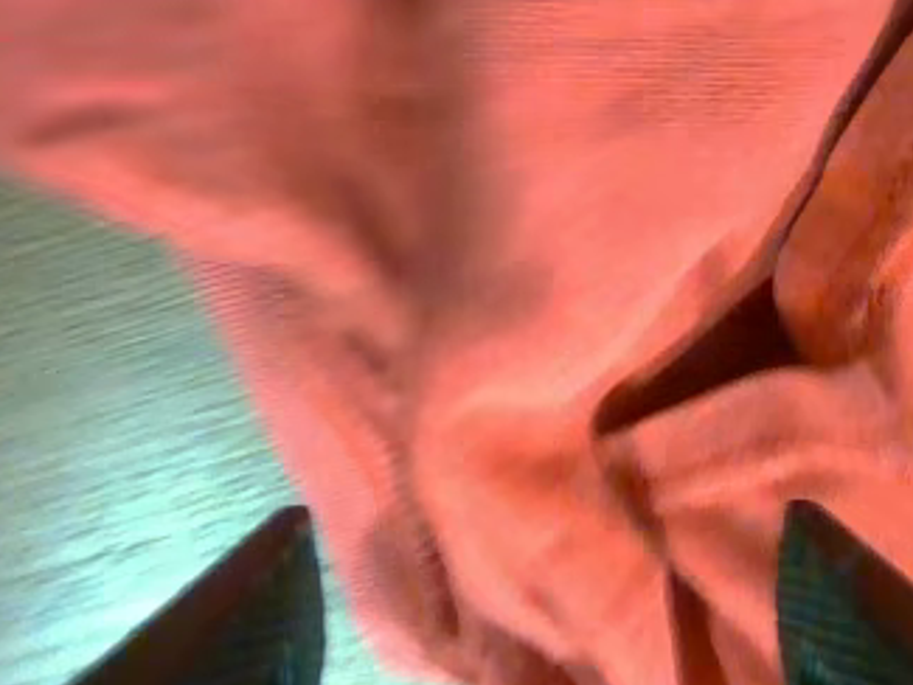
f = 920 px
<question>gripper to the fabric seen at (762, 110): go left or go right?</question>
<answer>Right</answer>
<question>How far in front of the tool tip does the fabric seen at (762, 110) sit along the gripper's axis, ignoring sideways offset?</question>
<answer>5.7 centimetres</answer>
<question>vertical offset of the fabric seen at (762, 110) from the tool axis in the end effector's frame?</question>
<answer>Up: 2.9 centimetres</answer>
